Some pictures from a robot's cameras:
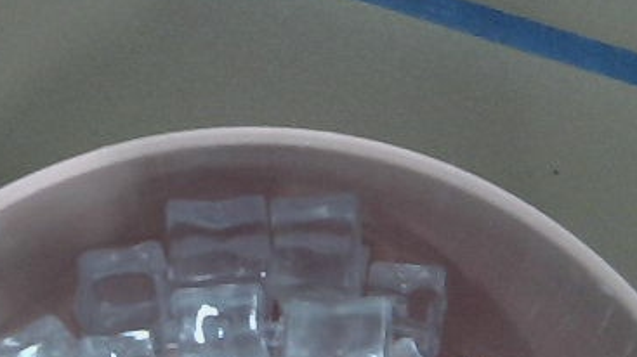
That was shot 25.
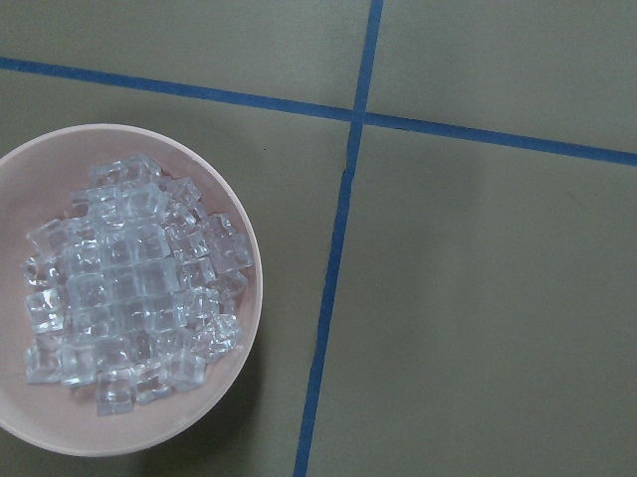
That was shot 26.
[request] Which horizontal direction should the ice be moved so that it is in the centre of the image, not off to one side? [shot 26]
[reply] right
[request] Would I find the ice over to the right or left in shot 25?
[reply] left
